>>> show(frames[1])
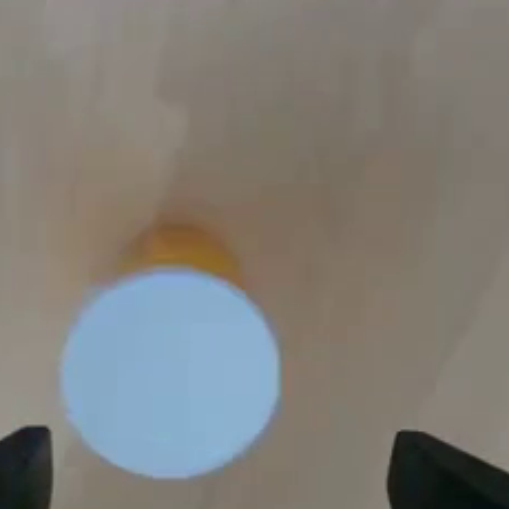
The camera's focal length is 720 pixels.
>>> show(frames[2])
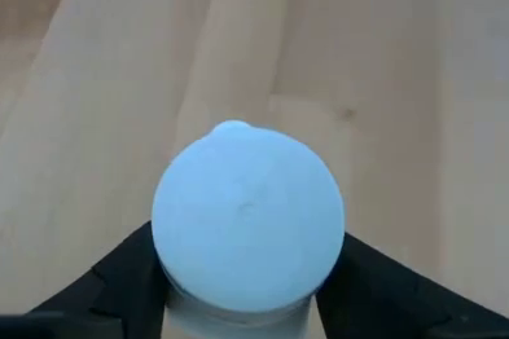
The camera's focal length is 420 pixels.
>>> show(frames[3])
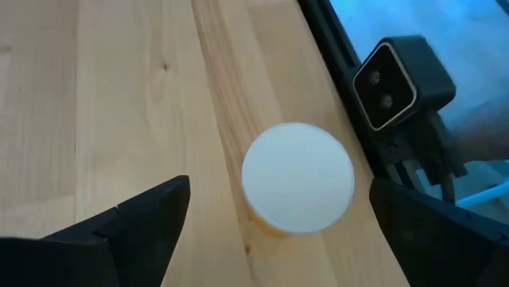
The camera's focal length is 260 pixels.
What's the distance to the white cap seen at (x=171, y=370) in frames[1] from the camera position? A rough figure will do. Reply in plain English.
The camera is 144 mm from the white cap seen at (x=171, y=370) in frames[1].
